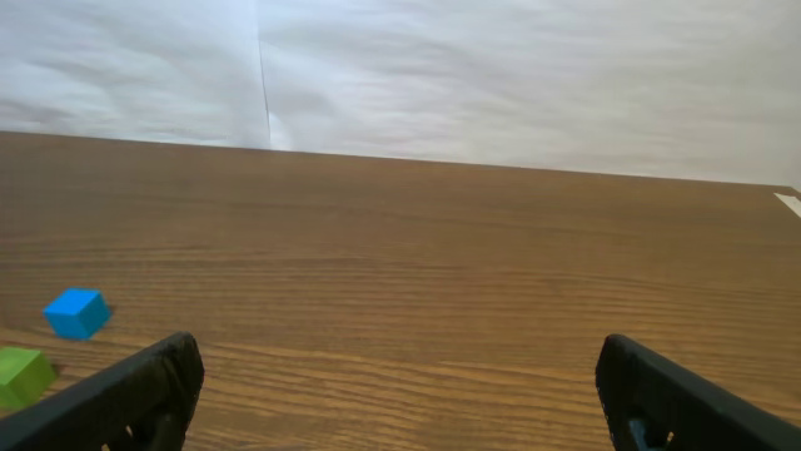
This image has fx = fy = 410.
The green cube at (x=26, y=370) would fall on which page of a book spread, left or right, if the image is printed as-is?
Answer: left
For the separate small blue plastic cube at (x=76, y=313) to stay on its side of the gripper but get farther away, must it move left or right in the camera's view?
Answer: left
